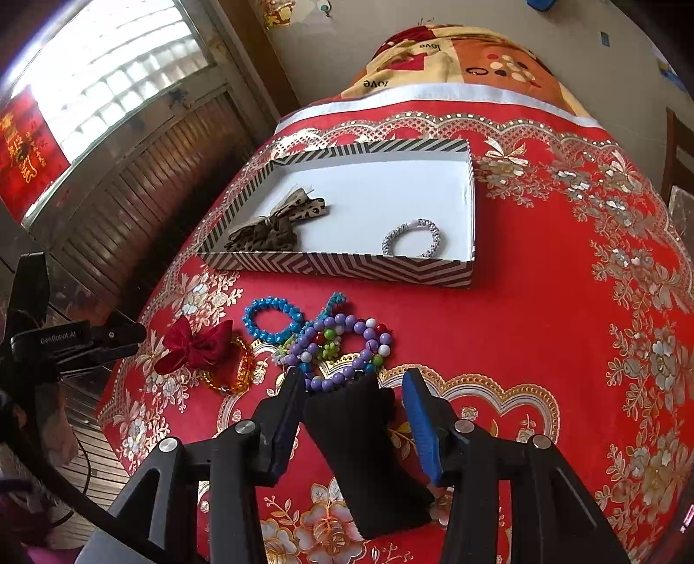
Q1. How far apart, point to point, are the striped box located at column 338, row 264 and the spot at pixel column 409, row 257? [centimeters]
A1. Around 6.8 cm

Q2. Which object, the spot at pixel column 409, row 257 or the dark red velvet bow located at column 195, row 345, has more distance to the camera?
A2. The dark red velvet bow located at column 195, row 345

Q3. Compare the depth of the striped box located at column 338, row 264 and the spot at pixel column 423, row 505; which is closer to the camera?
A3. The spot at pixel column 423, row 505

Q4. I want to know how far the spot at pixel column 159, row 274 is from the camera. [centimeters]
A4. Around 49.8 cm

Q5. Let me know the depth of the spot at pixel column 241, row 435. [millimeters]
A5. Around 71 mm

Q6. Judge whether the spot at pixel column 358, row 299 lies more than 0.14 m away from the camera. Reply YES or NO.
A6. YES

